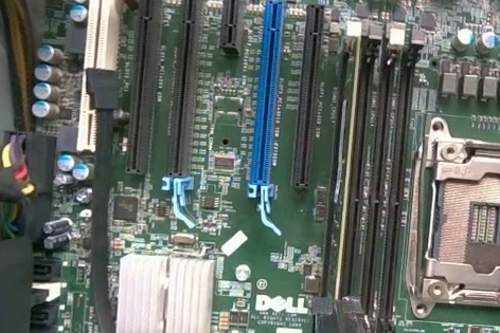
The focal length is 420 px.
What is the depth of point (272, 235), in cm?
21.3
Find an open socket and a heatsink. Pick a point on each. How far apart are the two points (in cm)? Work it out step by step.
Open socket: at (488, 221), depth: about 21.4 cm
Heatsink: at (165, 298), depth: about 20.4 cm
Difference in the image plane: about 16.7 cm
Depth difference = 21.4 - 20.4 = 1.0 cm
Straight-line distance = sqrt(difference in the image plane^2 + depth difference^2) = sqrt(16.7^2 + 1.0^2) = 16.7 cm
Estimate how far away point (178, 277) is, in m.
0.202
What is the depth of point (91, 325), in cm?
21.1
